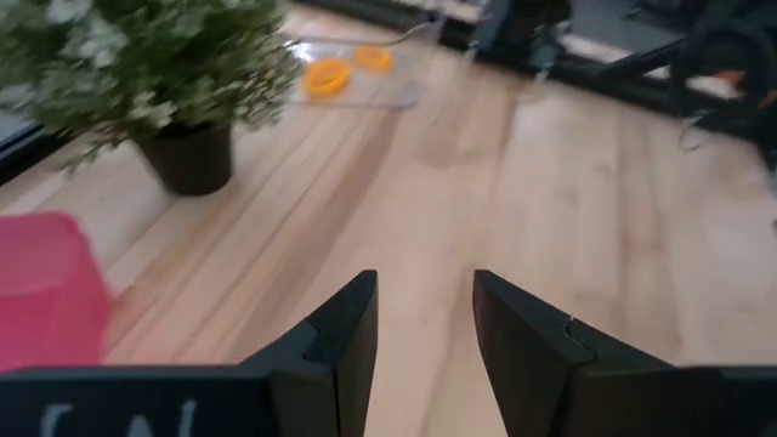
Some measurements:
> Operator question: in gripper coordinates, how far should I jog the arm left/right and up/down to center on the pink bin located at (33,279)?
Left: 259mm / down: 74mm.
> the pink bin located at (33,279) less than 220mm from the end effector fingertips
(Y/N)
N.
